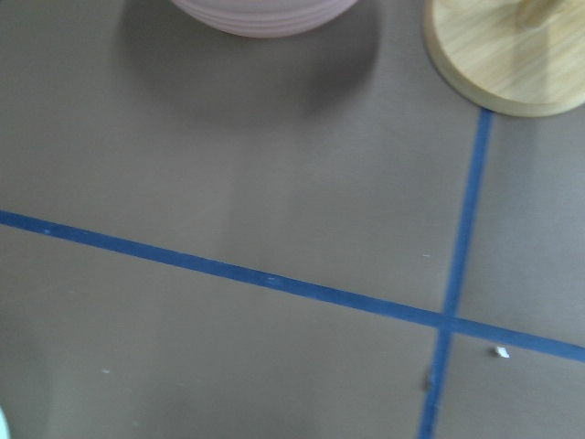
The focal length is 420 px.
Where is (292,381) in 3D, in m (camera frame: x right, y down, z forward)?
(-0.001, 0.108, 0.278)

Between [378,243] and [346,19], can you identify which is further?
[346,19]

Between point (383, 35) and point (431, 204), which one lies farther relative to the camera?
point (383, 35)

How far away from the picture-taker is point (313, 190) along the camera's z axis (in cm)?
30.4

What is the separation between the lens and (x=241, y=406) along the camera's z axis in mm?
276

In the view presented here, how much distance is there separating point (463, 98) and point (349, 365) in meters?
0.210

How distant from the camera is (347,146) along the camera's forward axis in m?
0.310

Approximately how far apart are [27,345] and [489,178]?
1.119 ft

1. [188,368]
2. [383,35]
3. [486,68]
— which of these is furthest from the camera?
[383,35]

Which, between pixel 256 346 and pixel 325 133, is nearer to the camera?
pixel 256 346

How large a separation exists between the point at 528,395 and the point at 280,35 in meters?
0.288

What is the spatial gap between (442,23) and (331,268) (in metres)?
0.199

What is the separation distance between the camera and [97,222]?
30.2cm

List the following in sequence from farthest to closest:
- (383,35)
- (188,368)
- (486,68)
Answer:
(383,35)
(486,68)
(188,368)

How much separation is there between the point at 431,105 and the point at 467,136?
0.035 m

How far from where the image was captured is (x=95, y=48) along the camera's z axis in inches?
12.99

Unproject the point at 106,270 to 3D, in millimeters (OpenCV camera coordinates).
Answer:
(-131, 36, 295)

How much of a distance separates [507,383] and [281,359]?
0.489 ft

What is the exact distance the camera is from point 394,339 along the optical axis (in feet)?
0.926

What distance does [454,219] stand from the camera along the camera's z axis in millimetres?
298

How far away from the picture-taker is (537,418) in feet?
0.889

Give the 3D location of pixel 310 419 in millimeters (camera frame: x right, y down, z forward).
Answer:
(11, 130, 273)

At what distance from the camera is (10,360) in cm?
28.4
